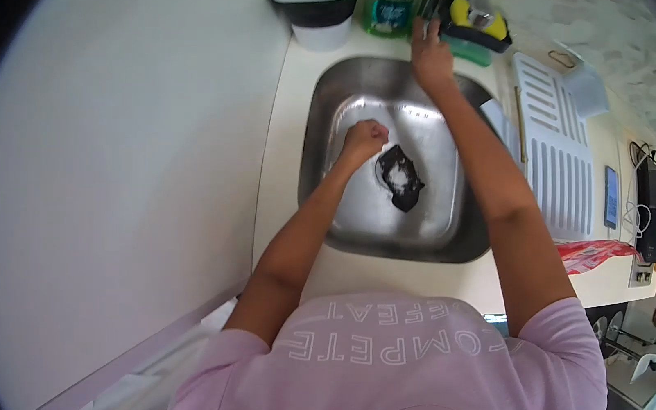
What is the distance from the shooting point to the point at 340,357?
6.66 inches

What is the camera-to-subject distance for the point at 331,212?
374mm

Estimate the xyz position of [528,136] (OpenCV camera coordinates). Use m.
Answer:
(0.366, -0.142, 0.346)

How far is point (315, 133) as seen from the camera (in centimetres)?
57.2

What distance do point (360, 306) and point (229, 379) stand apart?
0.464ft

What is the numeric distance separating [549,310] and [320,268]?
33.6 centimetres

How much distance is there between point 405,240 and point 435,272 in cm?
22.5

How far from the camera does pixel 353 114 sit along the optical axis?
1.998 ft

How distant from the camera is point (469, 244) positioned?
1.704 feet

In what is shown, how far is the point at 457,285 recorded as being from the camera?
1.247 ft

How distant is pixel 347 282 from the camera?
39.7 cm

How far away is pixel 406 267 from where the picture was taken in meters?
0.392

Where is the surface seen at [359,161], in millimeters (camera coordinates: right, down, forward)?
(47, -67, 380)

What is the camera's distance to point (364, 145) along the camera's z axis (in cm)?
38.3

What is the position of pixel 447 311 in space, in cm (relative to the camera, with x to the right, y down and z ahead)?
(11.2, 9.8, 20.1)
